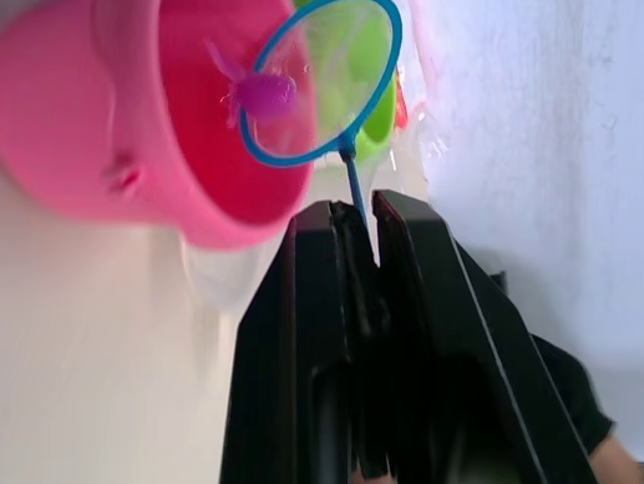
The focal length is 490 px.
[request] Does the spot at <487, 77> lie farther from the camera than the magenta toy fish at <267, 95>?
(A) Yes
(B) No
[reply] A
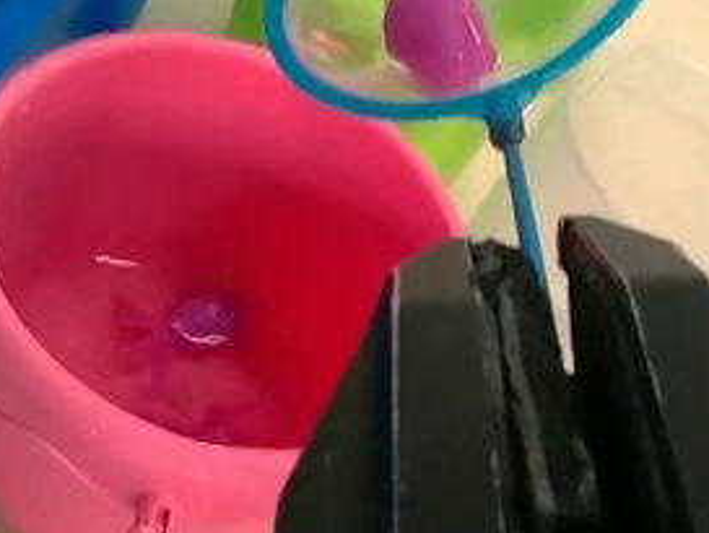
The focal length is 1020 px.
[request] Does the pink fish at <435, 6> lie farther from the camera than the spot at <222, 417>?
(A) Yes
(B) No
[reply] B
